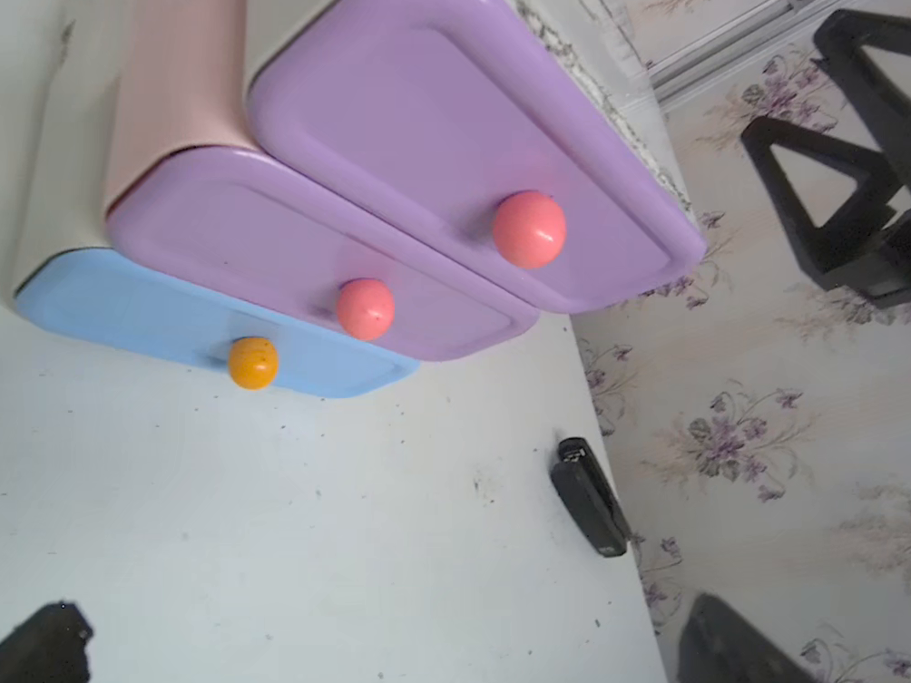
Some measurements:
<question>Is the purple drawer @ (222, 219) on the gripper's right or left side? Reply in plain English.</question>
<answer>Confirmed: left.</answer>
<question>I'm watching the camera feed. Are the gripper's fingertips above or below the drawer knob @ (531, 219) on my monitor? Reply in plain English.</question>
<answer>The gripper's fingertips appear below the drawer knob @ (531, 219) in the picture.</answer>
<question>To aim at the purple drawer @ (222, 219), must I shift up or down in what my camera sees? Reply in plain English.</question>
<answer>Up, in the image.</answer>
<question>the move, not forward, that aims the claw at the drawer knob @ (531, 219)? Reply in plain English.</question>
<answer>Translate 4.7cm right and 1.7cm up.</answer>
